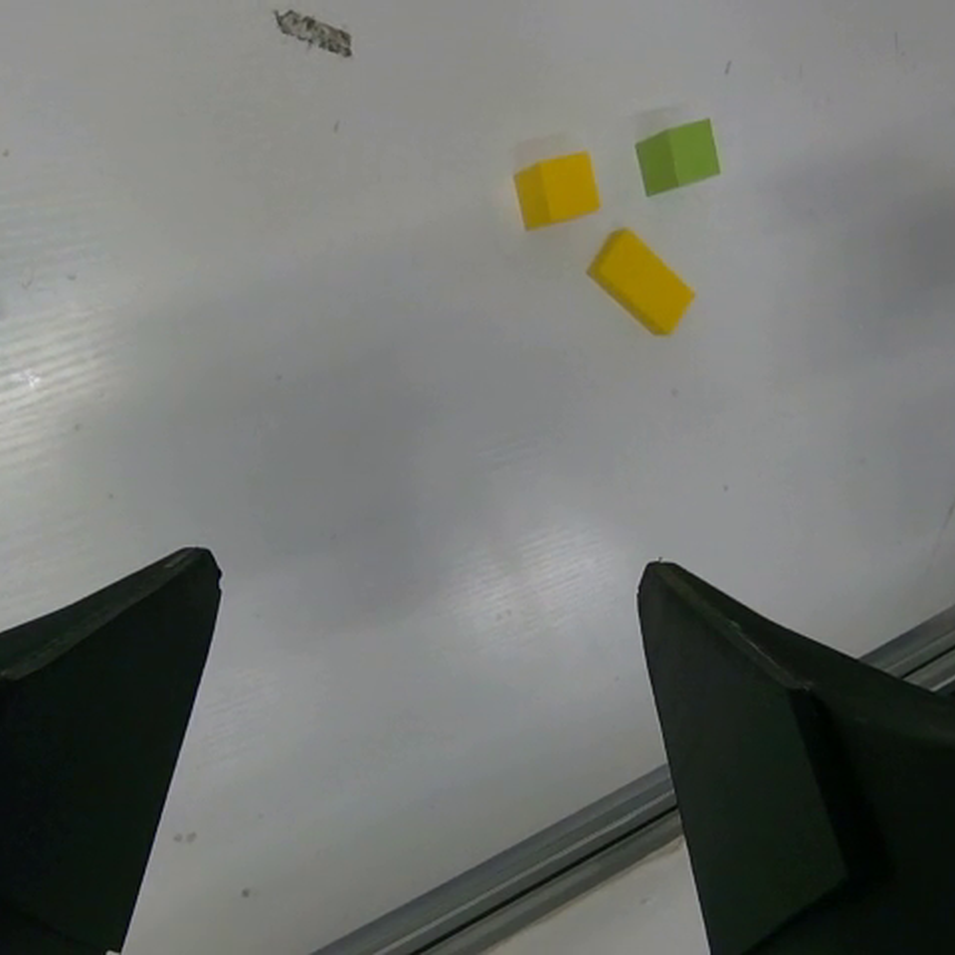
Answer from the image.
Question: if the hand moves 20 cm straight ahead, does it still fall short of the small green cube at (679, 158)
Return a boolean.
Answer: True

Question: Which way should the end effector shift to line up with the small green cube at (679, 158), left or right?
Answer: Right

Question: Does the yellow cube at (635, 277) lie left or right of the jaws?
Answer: Right

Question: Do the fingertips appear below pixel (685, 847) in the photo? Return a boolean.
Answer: False

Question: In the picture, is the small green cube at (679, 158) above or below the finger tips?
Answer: Above

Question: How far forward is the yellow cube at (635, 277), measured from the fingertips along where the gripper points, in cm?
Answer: About 22.7 cm

